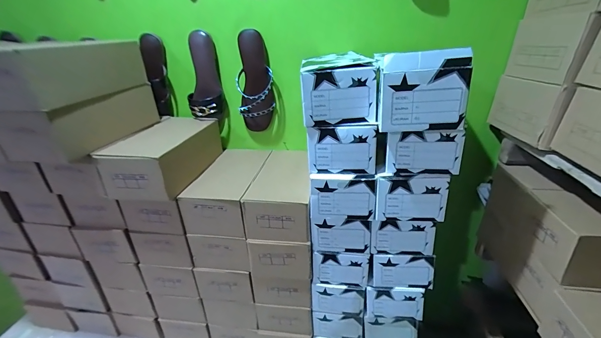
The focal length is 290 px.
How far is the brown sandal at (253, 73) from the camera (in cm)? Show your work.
Edge pixels: (248, 28), (260, 131)
Real span ≈ 26.2 cm
Apparent span = sqrt((260 - 248)^2 + (131 - 28)^2) = 104 px
Depth = focal length * real span / apparent span = 290 * 26.2 / 104 = 73.1 cm
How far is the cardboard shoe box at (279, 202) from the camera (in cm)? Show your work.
Edge pixels: (275, 150), (275, 241)
Real span ≈ 22.1 cm
Apparent span = 241 - 150 = 91 px
Depth = focal length * real span / apparent span = 290 * 22.1 / 91 = 70.4 cm
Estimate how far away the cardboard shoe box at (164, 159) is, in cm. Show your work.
Edge pixels: (105, 189), (220, 134)
Real span ≈ 30.3 cm
Apparent span = sqrt((220 - 105)^2 + (189 - 134)^2) = 127 px
Depth = focal length * real span / apparent span = 290 * 30.3 / 127 = 69.2 cm
